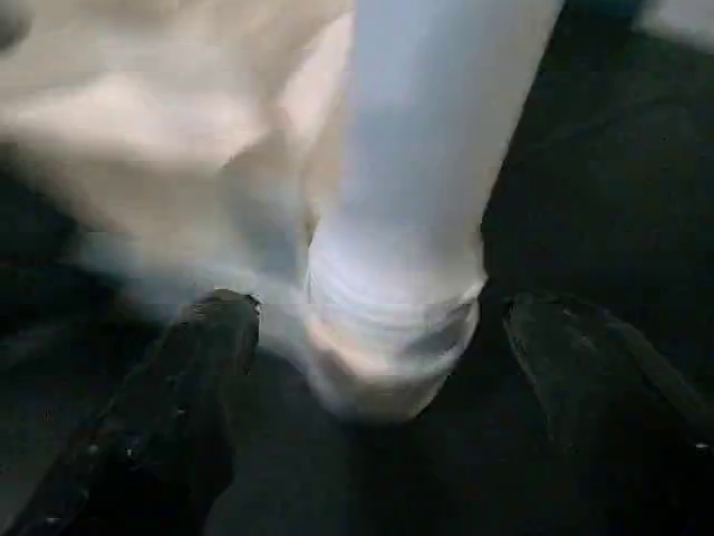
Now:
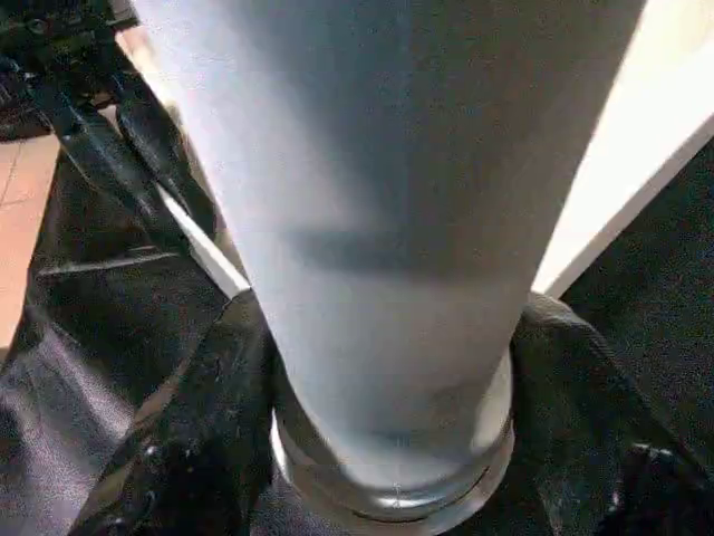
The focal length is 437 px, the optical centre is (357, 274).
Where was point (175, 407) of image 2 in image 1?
on the gripper
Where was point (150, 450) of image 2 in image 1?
moved
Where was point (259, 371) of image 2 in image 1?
on the gripper
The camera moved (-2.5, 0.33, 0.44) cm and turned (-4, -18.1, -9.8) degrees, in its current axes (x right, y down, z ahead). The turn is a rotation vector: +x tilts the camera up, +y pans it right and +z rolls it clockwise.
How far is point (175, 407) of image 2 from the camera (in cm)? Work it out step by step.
In image 1: it moves with the camera, so can't triangulate
Depth by eye ~ 6.5 cm
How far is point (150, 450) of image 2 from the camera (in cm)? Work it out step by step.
In image 1: it moved, so can't triangulate
Depth by eye ~ 5.8 cm
